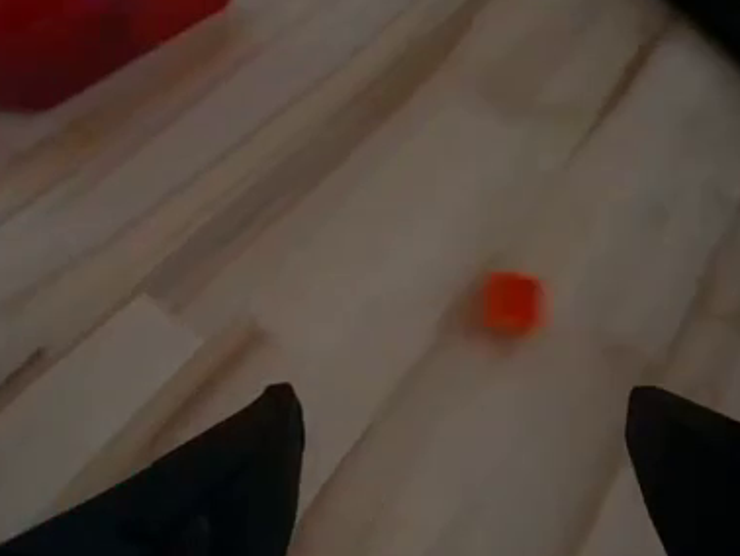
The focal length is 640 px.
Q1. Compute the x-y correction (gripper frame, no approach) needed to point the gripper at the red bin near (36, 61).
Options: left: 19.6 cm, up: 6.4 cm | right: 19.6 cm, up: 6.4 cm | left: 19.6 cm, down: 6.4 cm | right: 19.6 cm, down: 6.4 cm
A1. left: 19.6 cm, up: 6.4 cm

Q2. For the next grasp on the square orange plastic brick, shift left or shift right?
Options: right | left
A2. right

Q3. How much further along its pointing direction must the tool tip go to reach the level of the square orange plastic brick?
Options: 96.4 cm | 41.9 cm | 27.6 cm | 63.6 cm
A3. 27.6 cm

